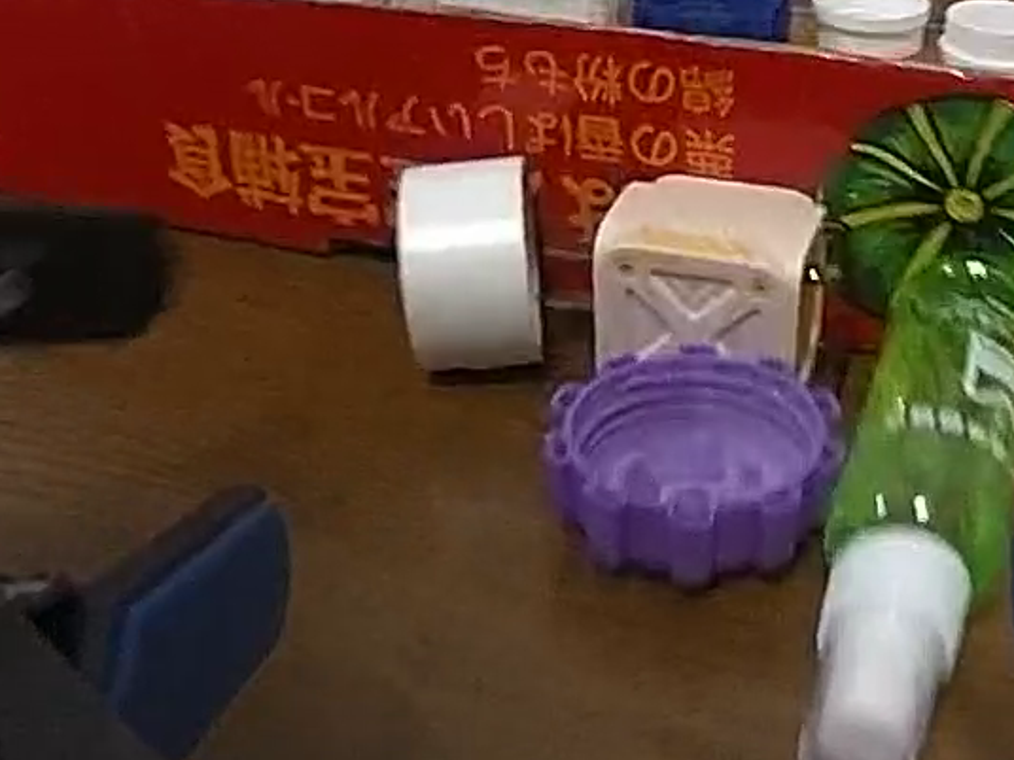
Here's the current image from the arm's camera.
Operator: The arm sets a ruler down so it separates the green bottle seen at <948, 386> from the beige cube seen at <706, 292>. Which side of the ruler is the green bottle seen at <948, 386> on in the image, left or right?
Robot: right
Operator: If a scanner bar swept this photo starting at its right side, which would it pass over sooner, the green bottle seen at <948, 386> or the beige cube seen at <706, 292>?
Robot: the green bottle
Operator: Pulling the purple cap seen at <693, 462> toward the side edge of the photo it's farthest from: left or right?
Robot: left
